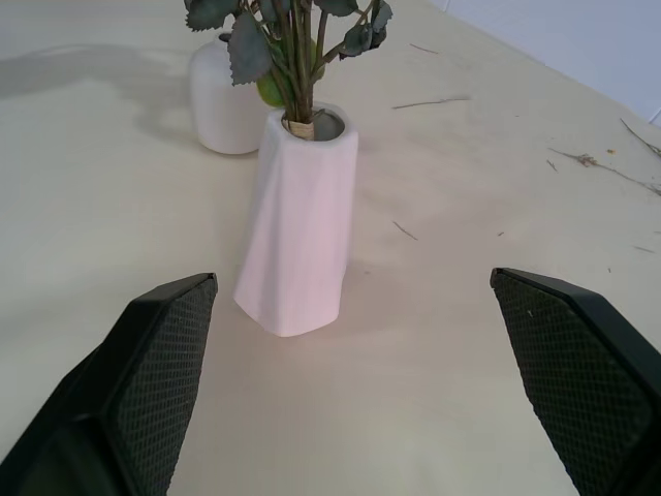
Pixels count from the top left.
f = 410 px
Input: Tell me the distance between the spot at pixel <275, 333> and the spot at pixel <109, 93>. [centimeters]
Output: 32.8 centimeters
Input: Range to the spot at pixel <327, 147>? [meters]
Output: 0.211 meters
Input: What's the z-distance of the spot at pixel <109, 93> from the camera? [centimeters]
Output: 42.4 centimeters
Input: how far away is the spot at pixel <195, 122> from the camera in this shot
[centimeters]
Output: 35.7 centimeters
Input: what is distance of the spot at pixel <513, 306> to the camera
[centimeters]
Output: 9.3 centimeters
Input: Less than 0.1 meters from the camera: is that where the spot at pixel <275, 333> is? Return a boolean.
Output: False
